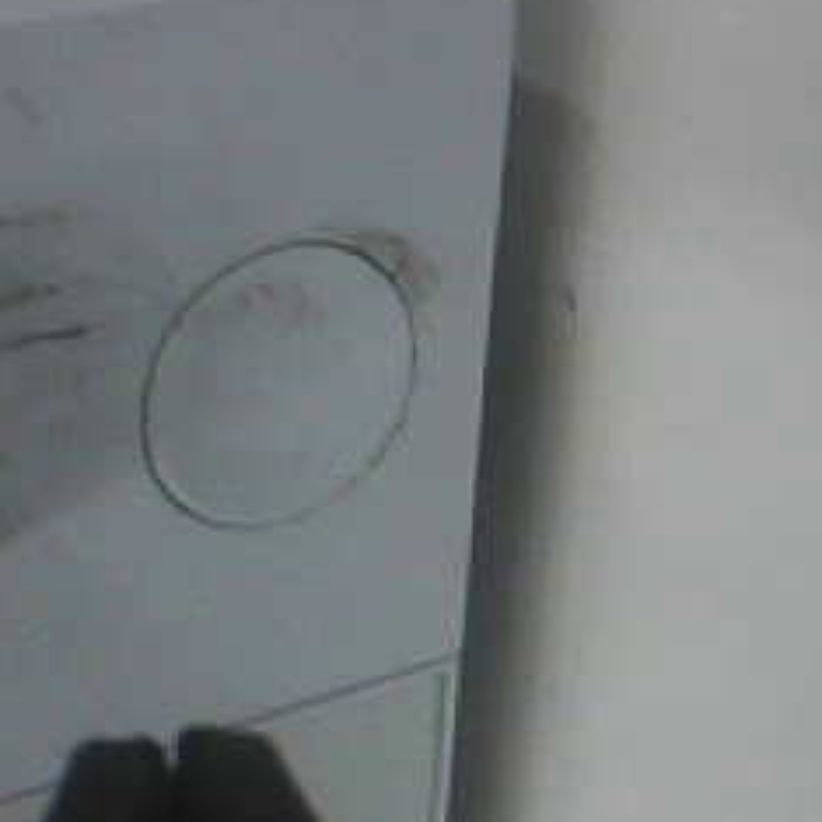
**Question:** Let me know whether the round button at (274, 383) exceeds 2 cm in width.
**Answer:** yes

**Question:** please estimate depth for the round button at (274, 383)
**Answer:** 19.8 cm

